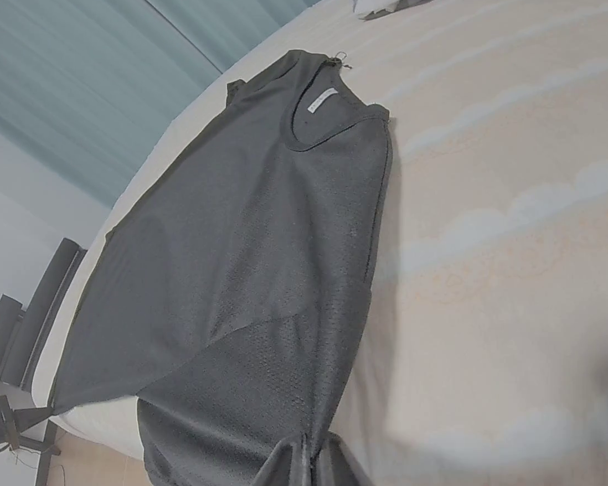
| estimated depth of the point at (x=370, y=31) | 33.2 centimetres |
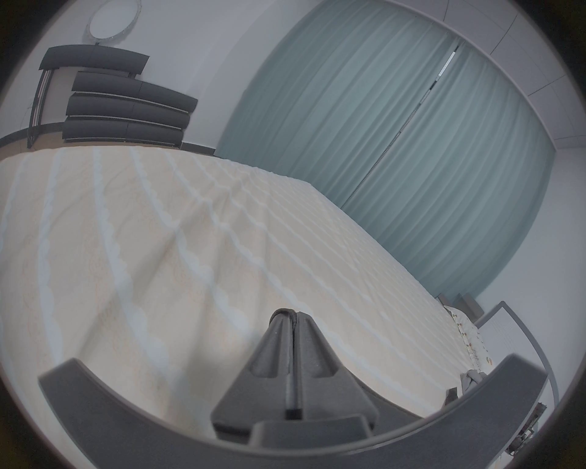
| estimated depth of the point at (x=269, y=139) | 140.4 centimetres |
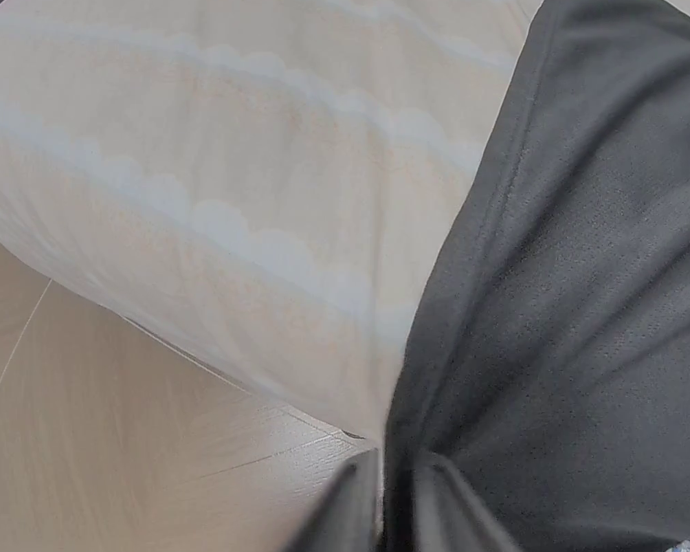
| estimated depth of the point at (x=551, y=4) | 16.6 centimetres |
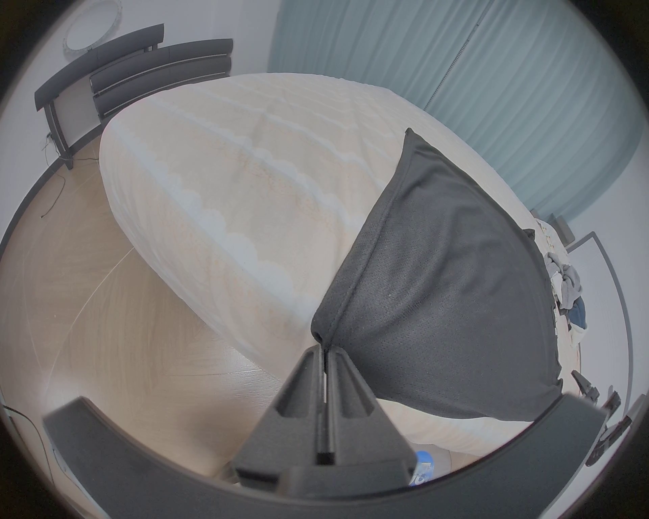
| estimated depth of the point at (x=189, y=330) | 38.9 centimetres |
